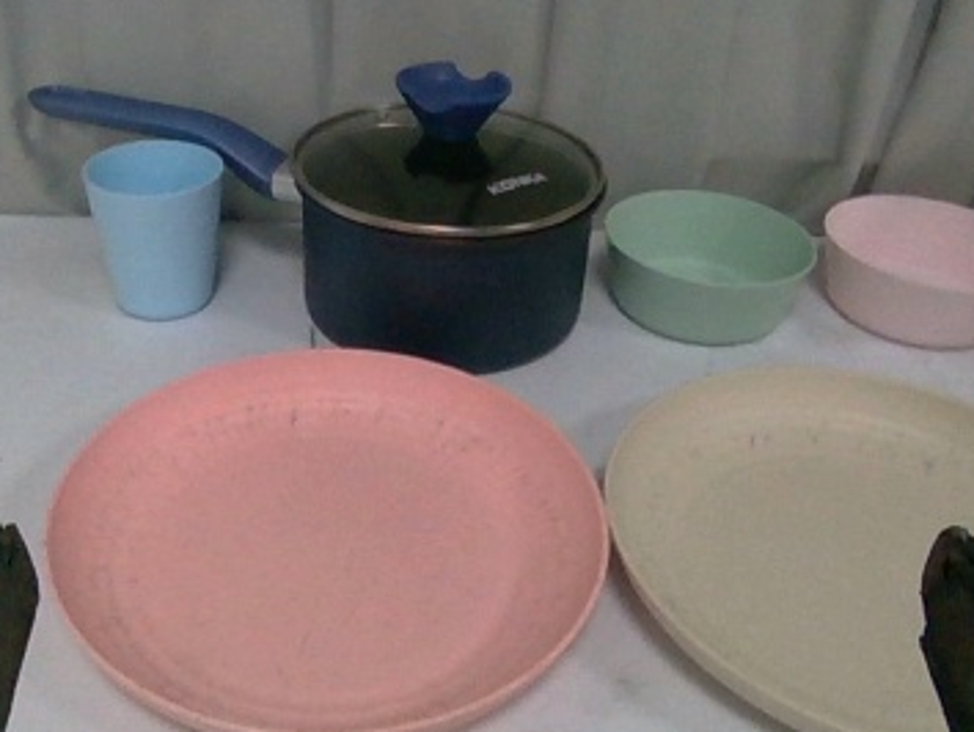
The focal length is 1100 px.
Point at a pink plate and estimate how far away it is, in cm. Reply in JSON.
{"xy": [328, 543], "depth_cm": 46.4}
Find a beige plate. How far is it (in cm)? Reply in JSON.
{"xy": [854, 554], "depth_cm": 46.1}
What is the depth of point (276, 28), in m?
0.637
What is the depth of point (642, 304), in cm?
61.8
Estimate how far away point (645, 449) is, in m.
0.499
